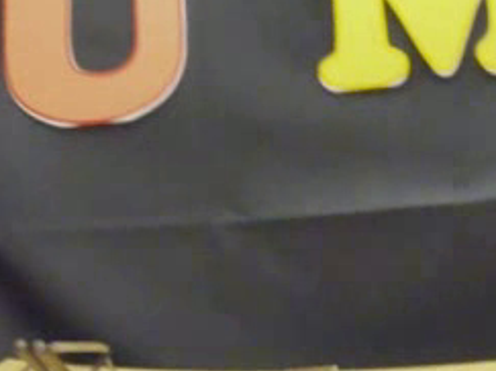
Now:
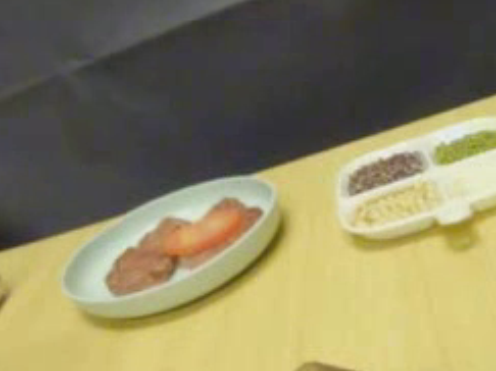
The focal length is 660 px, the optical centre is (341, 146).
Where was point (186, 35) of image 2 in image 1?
[350, 221]
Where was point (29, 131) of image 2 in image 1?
[163, 265]
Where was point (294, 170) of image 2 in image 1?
out of view
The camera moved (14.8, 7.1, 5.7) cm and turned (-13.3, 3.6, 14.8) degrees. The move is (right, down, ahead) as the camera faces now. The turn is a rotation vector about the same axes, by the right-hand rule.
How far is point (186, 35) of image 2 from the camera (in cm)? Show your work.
In image 1: (350, 221)
Lens distortion: too large to triangulate
Depth by eye ≈ 76.8 cm
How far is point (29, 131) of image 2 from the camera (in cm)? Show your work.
In image 1: (163, 265)
Lens distortion: too large to triangulate
Depth by eye ≈ 79.4 cm
